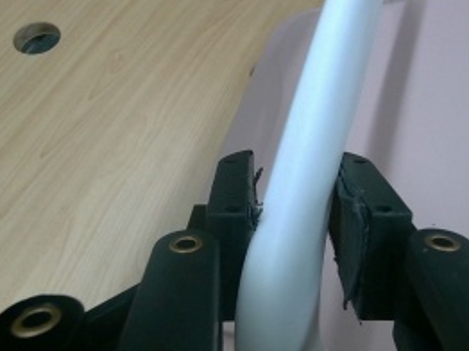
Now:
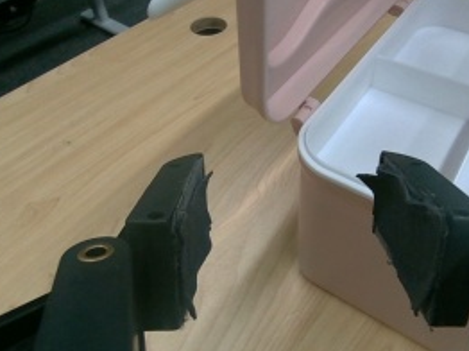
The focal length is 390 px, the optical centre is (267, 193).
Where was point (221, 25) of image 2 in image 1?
[52, 32]
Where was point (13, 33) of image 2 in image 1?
out of view
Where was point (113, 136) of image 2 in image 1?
out of view
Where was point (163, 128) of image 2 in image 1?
[11, 206]
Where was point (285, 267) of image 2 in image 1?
out of view
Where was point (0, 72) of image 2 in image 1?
out of view
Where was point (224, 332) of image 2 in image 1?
out of view
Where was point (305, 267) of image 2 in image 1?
out of view
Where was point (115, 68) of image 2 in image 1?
out of view
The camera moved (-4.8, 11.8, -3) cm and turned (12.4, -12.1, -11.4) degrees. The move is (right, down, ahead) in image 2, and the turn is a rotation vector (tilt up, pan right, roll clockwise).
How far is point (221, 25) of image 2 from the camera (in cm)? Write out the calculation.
Same point in image 1: (52, 32)
Lens distortion: small
Corrected for the turn = (52, 32) rotated by (-12.4, 12.1, 11.4) degrees = (182, 106)
Disparity in y = 106 - 25 = 81 px
Pixels from centre = 106 - 193 = -87 px
Depth = (focal length × move down - pixels from centre × move ahead) / disparity = (390 × 11.8 - (-87) × (-3)) / 81 = (4602 - 261) / 81 = 4341 / 81 = 53.6 cm
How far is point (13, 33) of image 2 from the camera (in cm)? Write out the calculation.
Same point in image 1: out of view, so can't triangulate
Depth by eye ≈ 175.7 cm
